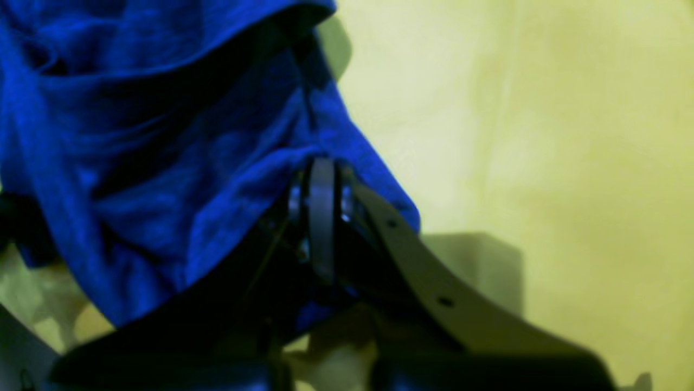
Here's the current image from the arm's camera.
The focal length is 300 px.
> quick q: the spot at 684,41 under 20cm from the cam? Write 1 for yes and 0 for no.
1
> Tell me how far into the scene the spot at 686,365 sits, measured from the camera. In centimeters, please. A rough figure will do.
Approx. 10cm
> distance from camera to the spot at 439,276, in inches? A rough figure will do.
Approx. 3in
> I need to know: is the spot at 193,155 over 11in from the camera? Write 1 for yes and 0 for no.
0
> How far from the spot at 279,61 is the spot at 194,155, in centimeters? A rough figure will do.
Approx. 6cm
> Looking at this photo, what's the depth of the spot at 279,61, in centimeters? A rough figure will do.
Approx. 13cm
